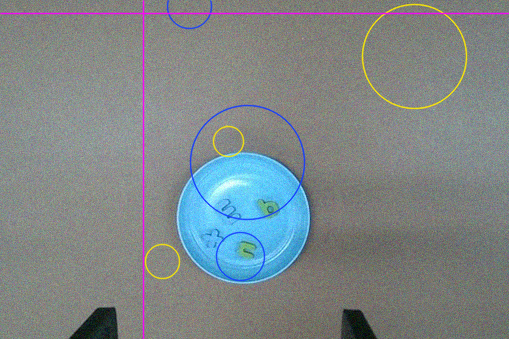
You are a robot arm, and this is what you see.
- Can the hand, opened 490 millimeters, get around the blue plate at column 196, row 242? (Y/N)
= Y
